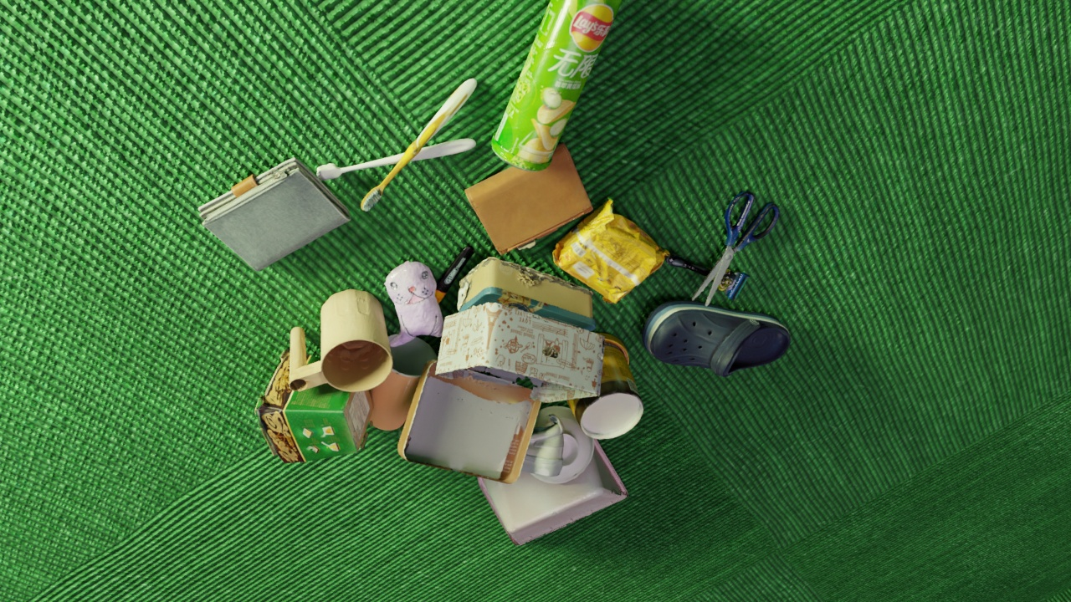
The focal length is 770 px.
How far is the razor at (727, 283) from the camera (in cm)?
107.0
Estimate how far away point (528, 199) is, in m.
0.913
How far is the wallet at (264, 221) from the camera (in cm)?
85.2
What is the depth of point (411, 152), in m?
0.834
